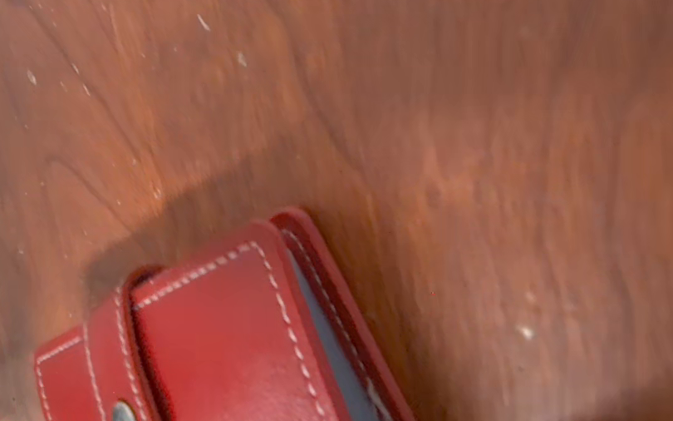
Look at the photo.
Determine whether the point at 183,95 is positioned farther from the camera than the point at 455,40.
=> Yes.
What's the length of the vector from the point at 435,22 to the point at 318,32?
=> 23 mm.
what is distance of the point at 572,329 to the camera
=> 97 mm.
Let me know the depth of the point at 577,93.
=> 90 mm.
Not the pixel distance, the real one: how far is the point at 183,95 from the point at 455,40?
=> 66 mm.
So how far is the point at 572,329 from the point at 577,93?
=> 34 mm.
